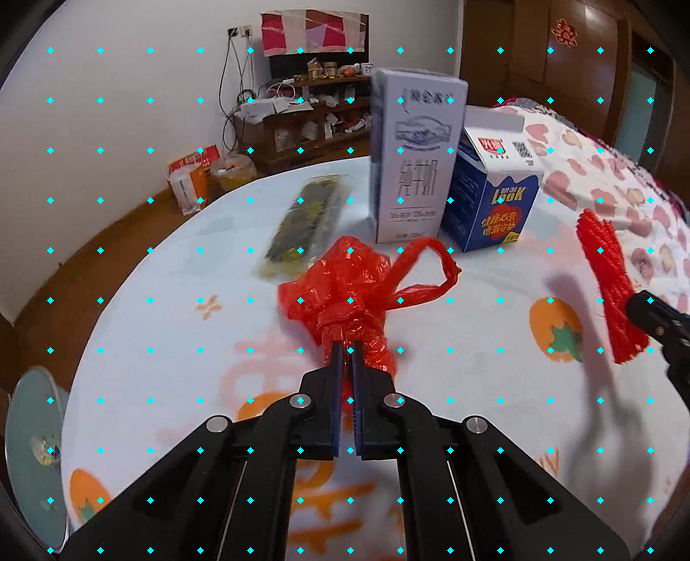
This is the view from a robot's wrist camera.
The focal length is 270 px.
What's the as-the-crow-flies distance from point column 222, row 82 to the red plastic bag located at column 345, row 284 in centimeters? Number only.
193.0

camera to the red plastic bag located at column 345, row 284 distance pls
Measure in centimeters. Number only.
12.7

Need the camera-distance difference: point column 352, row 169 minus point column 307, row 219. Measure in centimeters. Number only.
5.2

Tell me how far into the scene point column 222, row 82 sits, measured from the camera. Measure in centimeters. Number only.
125.3

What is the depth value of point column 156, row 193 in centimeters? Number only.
143.7

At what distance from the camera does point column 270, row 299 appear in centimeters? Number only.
17.2

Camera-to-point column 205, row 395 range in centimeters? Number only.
12.8

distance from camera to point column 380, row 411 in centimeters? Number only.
7.5

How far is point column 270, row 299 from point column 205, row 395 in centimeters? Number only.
7.5

